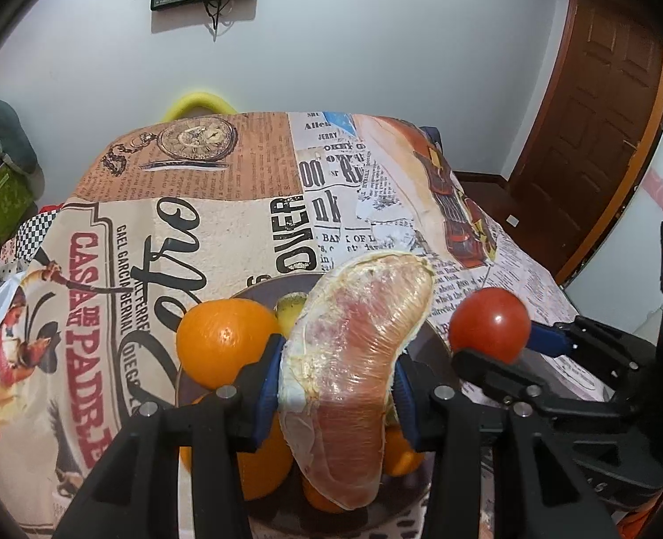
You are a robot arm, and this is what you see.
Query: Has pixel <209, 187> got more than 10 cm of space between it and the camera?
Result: yes
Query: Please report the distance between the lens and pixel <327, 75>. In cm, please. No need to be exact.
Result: 97
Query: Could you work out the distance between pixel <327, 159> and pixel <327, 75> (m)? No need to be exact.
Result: 0.91
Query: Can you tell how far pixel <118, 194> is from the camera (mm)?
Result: 261
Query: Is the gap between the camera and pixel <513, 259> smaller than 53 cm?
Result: yes
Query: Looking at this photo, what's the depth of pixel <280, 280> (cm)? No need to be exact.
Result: 22
